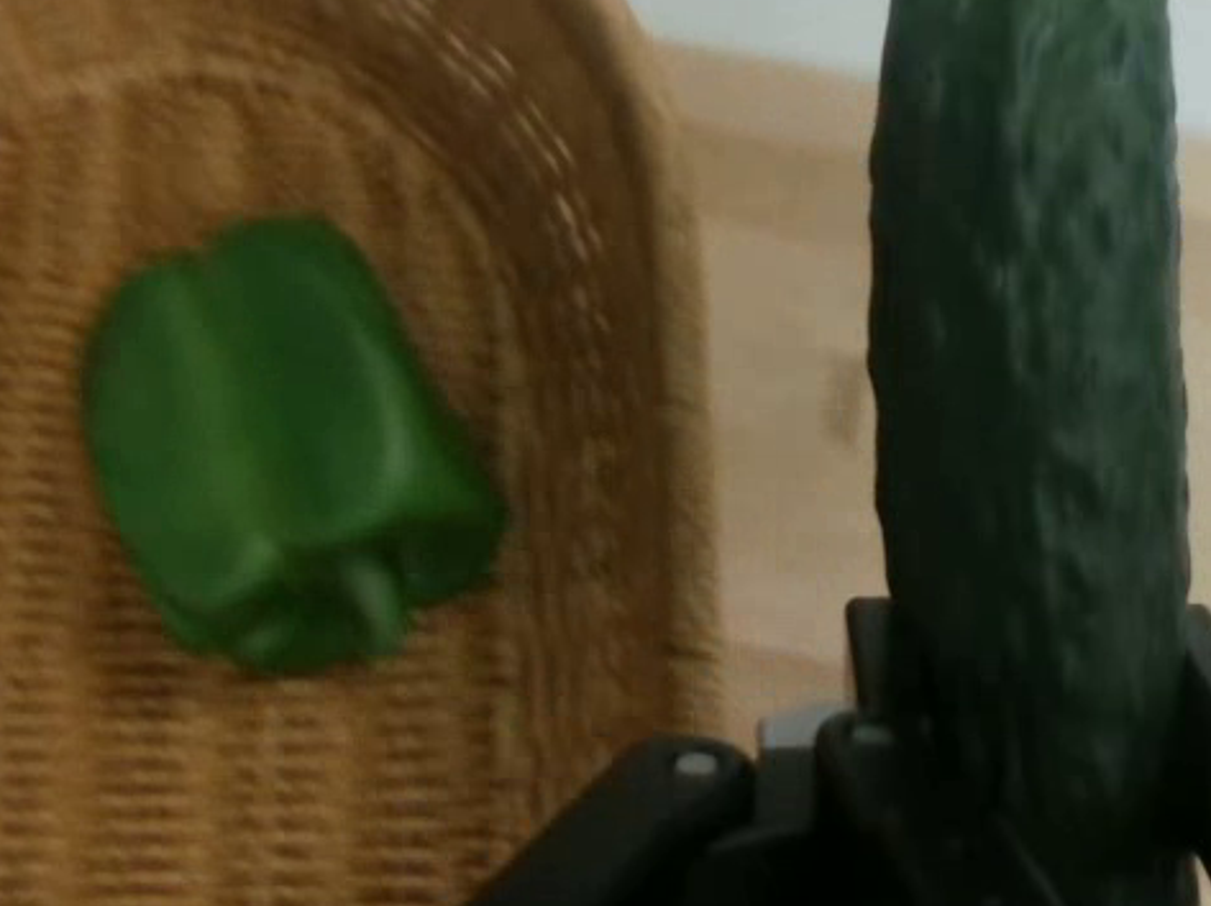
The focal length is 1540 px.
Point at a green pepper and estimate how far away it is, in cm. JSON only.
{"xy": [277, 436], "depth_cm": 29.0}
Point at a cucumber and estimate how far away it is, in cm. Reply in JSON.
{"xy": [1033, 357], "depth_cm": 14.4}
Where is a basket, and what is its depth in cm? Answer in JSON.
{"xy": [288, 822], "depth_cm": 32.2}
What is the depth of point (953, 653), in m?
0.149
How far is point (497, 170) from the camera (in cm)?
35.3
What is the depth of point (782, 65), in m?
0.399
